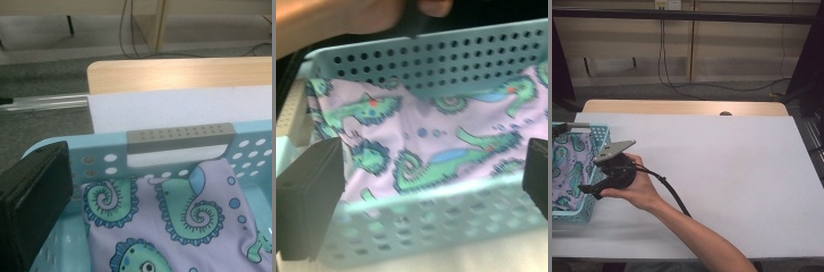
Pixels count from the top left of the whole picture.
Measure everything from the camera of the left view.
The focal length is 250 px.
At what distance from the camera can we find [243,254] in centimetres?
17.4

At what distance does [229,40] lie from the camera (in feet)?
5.74

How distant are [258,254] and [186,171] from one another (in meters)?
0.08

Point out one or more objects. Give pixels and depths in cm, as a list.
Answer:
- grey handle [178,137]: 17.0 cm

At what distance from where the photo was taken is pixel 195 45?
1.66m

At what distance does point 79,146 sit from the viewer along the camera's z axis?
0.528 ft

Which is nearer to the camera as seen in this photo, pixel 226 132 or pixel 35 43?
pixel 226 132

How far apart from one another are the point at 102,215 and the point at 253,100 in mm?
262

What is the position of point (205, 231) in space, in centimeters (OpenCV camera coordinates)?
(5.3, 7.3, 18.3)

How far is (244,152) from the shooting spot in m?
0.20

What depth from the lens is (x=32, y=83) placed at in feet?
4.21

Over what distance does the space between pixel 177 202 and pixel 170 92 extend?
177 millimetres

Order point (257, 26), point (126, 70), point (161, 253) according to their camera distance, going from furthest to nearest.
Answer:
1. point (257, 26)
2. point (126, 70)
3. point (161, 253)

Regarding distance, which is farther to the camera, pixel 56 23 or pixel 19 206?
pixel 56 23

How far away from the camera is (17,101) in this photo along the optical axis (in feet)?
3.82

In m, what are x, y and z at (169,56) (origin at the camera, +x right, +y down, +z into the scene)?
(0.215, -0.507, 1.549)

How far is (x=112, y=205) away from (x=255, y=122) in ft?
0.41

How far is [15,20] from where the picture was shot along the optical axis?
1619 mm
